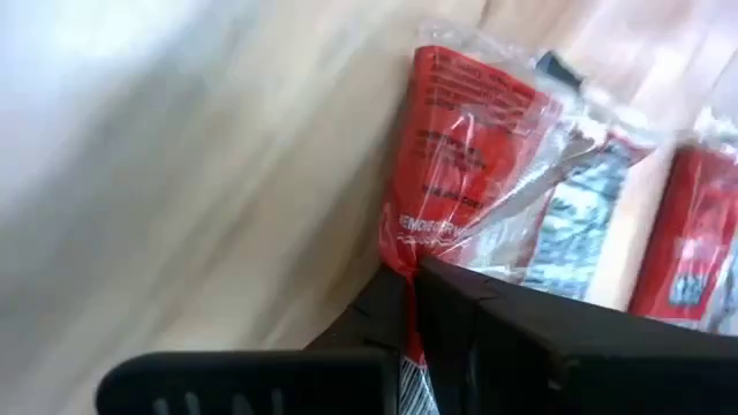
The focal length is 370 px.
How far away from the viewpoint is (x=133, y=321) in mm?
96

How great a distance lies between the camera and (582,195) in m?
0.14

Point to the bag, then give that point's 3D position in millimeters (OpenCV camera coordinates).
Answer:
(473, 150), at (31, -18, 113)

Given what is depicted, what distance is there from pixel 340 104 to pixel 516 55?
6.6cm

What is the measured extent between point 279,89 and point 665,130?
0.610ft

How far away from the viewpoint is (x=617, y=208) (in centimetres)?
16.0

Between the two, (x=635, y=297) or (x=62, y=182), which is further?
(x=635, y=297)

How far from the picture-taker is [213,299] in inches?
4.08

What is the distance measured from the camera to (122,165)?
87 millimetres

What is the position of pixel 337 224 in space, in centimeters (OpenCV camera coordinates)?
(-1.1, 0.4, 11.3)

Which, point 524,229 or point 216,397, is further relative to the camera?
point 524,229

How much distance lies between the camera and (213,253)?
101 millimetres

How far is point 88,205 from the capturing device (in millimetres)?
86

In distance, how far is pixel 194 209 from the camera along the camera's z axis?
0.317 ft

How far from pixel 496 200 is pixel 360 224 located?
0.04 meters

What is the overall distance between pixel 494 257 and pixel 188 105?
10.2 cm

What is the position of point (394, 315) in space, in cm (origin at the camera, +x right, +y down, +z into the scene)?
(0.4, 2.0, 7.0)

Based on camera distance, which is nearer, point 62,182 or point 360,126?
point 62,182
